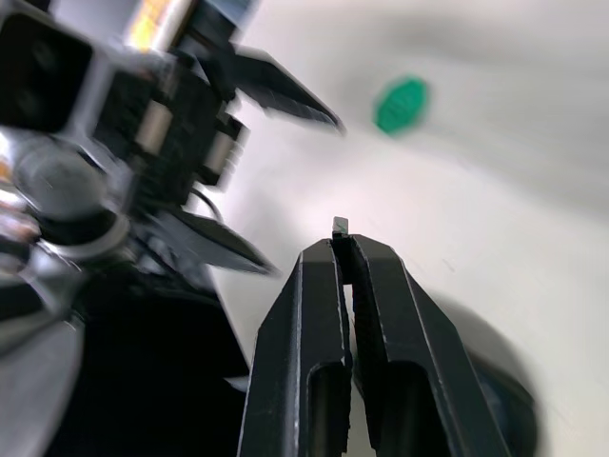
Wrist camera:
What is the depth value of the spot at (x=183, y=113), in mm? 166 millimetres
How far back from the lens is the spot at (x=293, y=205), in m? 0.35 metres
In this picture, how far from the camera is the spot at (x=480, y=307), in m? 0.20 metres
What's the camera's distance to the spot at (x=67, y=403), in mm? 356 millimetres
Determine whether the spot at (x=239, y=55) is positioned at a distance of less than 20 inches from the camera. Yes
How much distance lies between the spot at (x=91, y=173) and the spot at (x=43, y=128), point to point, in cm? 15 centimetres
